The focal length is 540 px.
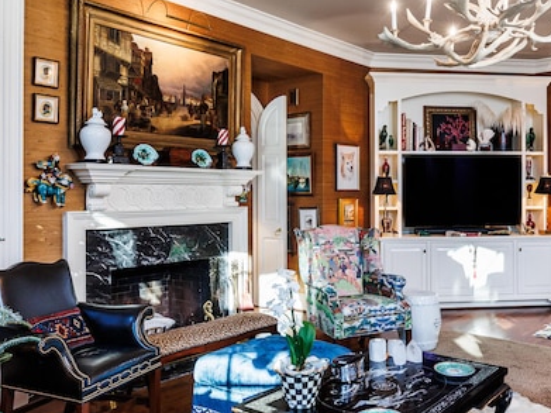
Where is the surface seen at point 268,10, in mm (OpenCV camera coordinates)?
(-52, -1738, 4900)

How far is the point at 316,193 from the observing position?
5.85 metres

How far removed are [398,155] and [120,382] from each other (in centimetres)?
426

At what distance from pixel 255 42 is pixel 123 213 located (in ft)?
6.78

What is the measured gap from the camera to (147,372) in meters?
3.05

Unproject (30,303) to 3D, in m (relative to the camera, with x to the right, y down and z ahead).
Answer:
(-1.34, 0.54, 3.15)

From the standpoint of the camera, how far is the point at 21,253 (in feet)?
11.6

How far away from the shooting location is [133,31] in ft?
13.5

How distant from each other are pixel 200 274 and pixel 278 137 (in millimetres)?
1784

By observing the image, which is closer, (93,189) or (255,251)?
(93,189)

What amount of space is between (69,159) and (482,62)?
2721 millimetres

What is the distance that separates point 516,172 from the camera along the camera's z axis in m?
6.08

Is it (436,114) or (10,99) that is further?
(436,114)

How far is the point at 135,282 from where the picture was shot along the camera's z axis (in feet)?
14.0

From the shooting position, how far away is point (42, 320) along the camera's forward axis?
9.95ft

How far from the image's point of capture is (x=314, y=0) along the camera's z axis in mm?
4602

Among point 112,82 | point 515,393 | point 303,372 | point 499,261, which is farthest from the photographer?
point 499,261

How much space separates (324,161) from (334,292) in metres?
1.96

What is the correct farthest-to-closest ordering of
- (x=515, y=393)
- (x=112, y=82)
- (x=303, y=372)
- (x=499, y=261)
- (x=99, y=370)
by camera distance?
(x=499, y=261)
(x=112, y=82)
(x=515, y=393)
(x=99, y=370)
(x=303, y=372)

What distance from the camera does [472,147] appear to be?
6.15 m

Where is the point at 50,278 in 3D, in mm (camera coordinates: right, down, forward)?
(-1301, 421, 3310)

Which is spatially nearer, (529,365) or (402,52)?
(529,365)

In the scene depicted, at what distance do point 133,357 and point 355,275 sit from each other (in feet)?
7.16
